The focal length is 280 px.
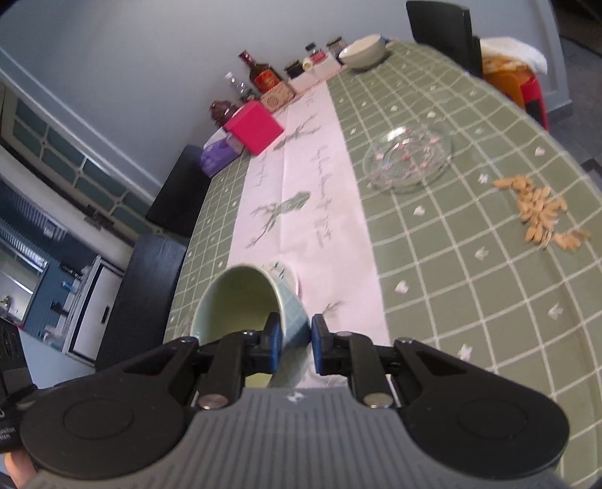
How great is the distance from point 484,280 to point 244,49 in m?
1.03

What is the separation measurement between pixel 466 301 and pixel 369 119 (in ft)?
1.40

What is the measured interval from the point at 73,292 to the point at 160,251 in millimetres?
1870

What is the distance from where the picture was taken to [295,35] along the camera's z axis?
30.65 inches

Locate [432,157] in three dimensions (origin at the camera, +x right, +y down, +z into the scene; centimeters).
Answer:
(19.9, -14.0, 36.0)

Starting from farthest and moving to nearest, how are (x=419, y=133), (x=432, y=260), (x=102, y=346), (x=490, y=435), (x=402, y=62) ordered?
(x=402, y=62), (x=102, y=346), (x=419, y=133), (x=432, y=260), (x=490, y=435)

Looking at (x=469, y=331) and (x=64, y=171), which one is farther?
(x=64, y=171)

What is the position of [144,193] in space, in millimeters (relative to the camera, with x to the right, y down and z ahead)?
(-796, -313, 1300)

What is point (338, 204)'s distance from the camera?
43.9 centimetres

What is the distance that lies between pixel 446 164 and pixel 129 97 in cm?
121.5

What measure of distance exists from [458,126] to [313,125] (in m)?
0.39

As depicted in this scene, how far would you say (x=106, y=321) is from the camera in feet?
5.10

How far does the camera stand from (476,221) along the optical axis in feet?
0.89

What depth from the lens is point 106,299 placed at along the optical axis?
63.75 inches

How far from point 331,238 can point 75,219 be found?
6.481 feet

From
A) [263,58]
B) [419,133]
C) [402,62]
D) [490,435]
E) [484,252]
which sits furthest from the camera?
[263,58]

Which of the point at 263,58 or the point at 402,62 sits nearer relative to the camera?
the point at 402,62

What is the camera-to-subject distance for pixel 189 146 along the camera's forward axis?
97.6cm

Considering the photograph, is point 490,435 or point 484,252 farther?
point 484,252

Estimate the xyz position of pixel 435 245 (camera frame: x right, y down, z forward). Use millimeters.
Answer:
(158, -9, 295)

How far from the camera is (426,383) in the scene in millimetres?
60

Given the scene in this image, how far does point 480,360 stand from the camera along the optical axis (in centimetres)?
20.1

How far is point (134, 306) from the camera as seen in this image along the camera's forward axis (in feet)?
1.93
